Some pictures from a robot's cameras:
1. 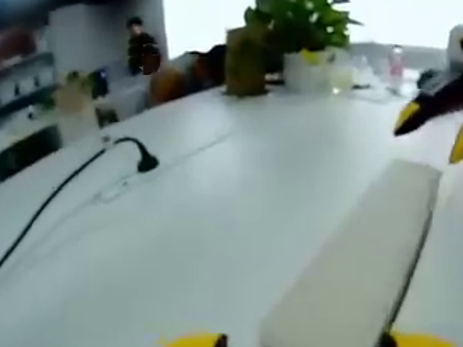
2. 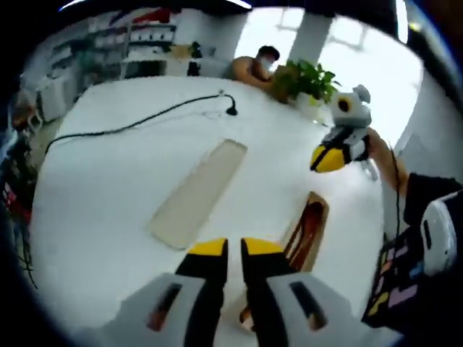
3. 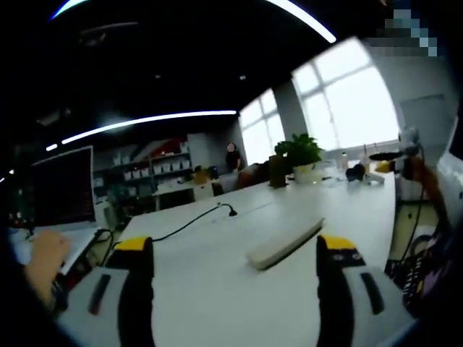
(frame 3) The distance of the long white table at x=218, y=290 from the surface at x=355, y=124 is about two hundred seventy-one centimetres.
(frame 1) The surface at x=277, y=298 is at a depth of seventeen centimetres.
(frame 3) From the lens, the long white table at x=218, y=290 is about twenty-one centimetres away.
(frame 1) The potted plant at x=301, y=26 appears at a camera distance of eighty-three centimetres.
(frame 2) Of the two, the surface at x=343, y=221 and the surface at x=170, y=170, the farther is the surface at x=343, y=221.
